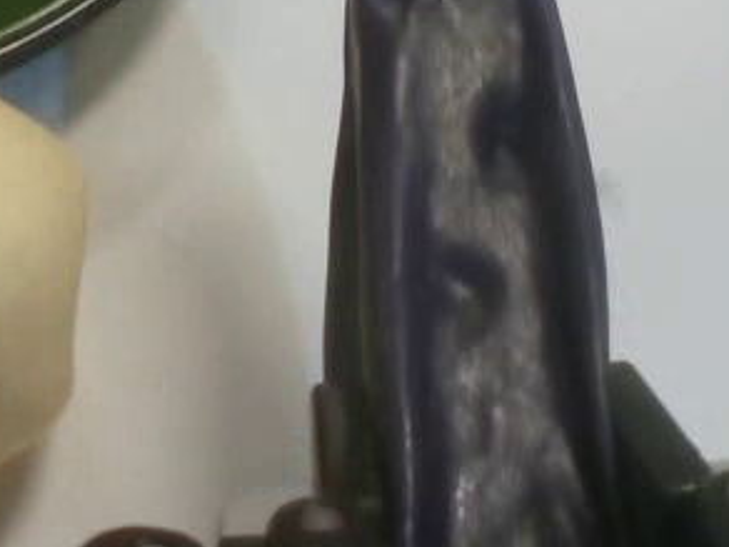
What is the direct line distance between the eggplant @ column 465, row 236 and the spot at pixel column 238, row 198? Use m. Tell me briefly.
Straight line: 0.145 meters.
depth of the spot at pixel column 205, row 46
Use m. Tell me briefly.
Depth: 0.339 meters.
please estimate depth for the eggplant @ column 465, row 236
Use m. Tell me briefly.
About 0.177 meters from the camera.
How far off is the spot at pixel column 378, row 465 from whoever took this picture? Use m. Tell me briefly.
0.168 meters or so.
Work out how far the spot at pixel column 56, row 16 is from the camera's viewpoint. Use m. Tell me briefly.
That's 0.294 meters.
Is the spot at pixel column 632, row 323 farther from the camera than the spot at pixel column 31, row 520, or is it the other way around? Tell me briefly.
The spot at pixel column 632, row 323 is more distant.
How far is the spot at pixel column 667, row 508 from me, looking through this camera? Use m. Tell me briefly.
I'd estimate 0.154 meters.
